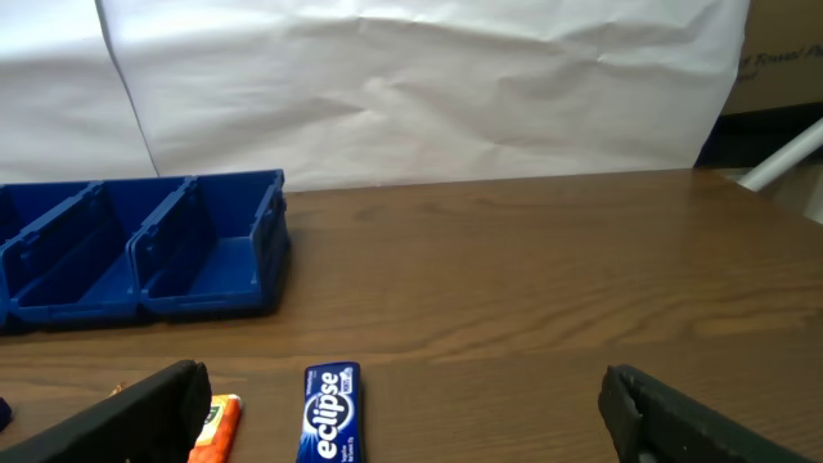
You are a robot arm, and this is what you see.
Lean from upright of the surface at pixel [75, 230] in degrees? 1 degree.
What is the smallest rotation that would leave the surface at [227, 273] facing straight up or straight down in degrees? 0 degrees.
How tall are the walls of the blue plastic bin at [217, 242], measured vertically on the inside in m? 0.08 meters.
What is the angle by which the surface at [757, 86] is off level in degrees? 87 degrees.
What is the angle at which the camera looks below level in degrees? 29 degrees.
